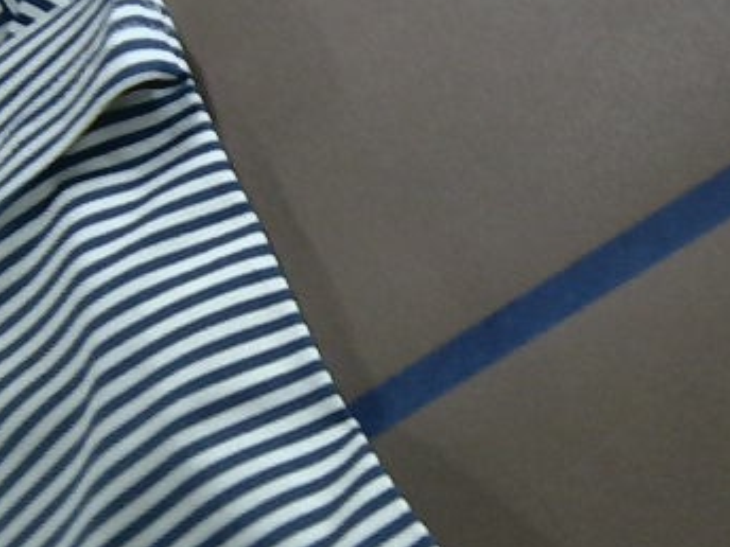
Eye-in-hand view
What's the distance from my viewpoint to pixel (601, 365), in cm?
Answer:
20.8 centimetres
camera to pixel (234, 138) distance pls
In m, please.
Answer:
0.253 metres
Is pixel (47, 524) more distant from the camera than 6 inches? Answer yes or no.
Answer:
yes
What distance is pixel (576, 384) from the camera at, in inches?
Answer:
8.2 inches
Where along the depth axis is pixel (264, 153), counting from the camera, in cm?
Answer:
24.9 centimetres
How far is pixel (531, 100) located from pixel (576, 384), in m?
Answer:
0.066 metres
